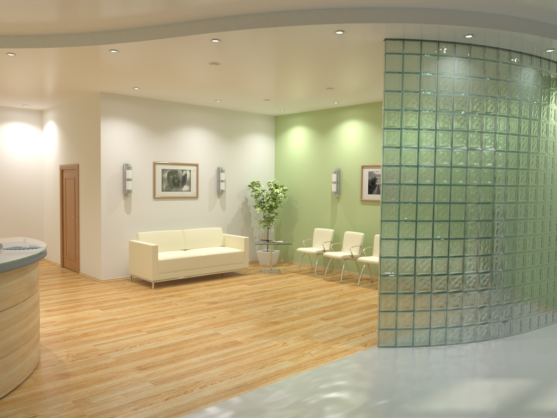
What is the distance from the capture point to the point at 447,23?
4681 mm

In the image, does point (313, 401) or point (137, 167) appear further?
point (137, 167)

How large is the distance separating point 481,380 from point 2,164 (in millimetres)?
10004

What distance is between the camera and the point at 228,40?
528 centimetres

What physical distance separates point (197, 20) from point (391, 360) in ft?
13.4

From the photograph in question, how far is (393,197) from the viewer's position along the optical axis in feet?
17.2

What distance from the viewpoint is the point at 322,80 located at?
724 cm

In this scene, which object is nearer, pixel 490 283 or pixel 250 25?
pixel 250 25

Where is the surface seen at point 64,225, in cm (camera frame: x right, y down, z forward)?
(-440, 34, 991)

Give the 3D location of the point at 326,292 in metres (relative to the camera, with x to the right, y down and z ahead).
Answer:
(0.79, 1.39, 8.01)

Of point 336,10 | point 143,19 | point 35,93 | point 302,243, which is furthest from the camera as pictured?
point 302,243

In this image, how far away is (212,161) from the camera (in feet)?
32.9

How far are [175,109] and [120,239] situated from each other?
273 cm

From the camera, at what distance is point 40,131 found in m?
10.7

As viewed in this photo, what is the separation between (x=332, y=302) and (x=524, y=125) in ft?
11.8

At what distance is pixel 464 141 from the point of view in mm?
5357

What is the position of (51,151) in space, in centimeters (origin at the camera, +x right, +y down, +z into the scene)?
(-488, -124, 1036)

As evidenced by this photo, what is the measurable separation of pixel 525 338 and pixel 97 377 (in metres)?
4.76

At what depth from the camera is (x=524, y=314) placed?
592 centimetres

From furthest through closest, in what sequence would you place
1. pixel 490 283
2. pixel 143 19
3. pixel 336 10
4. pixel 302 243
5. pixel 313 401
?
pixel 302 243 → pixel 490 283 → pixel 143 19 → pixel 336 10 → pixel 313 401

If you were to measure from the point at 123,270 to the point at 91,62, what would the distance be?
3.95m

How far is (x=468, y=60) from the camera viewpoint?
17.4ft

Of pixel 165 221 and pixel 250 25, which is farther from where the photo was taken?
pixel 165 221
